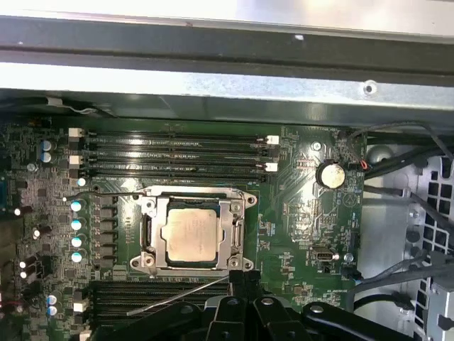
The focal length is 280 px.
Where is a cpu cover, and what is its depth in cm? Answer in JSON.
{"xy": [233, 229], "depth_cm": 22.9}
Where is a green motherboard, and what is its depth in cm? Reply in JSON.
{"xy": [298, 234], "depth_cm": 23.9}
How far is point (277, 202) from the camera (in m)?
0.235
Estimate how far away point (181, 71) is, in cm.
7.8
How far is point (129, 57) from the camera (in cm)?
7.7
